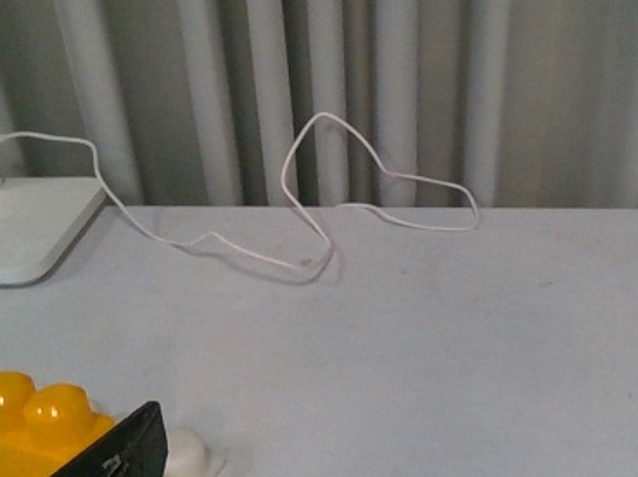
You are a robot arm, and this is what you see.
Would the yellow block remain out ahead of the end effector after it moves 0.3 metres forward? No.
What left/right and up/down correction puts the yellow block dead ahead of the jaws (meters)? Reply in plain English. 0.157 metres to the left and 0.137 metres down in the gripper's frame.
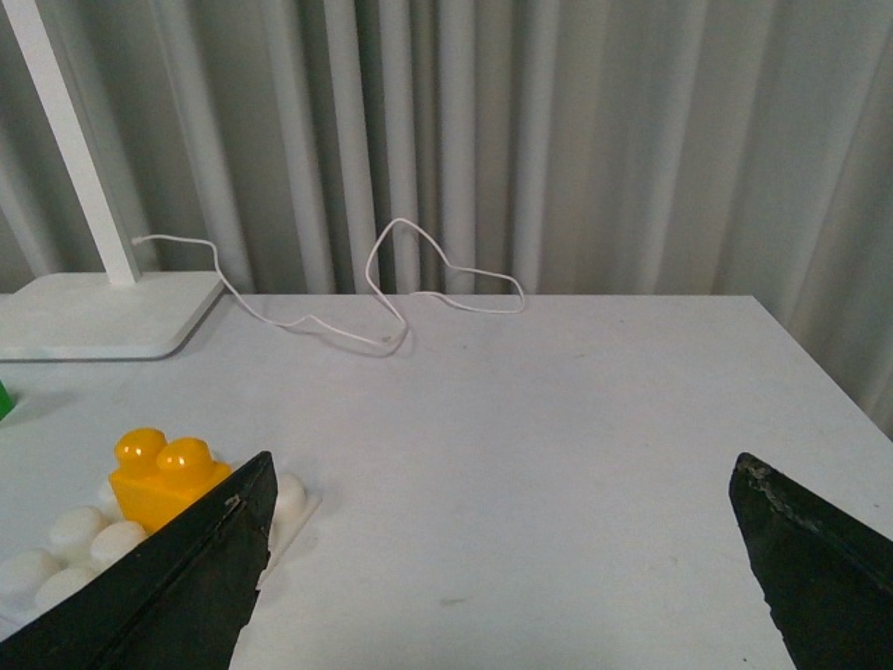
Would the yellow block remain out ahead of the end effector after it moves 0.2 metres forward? No.
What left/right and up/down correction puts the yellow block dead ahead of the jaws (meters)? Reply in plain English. 0.160 metres to the left and 0.138 metres down in the gripper's frame.
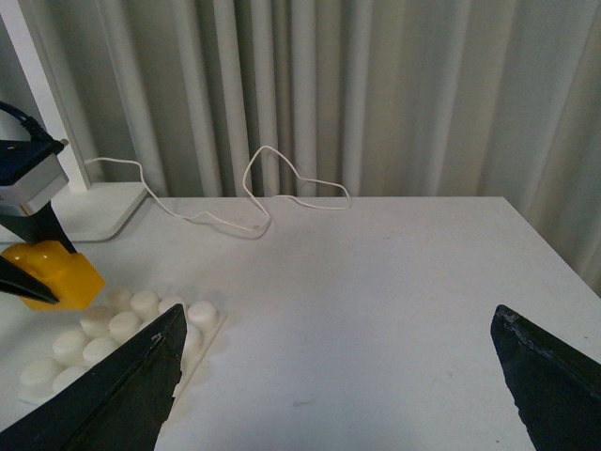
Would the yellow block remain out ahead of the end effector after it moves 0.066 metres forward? Yes.
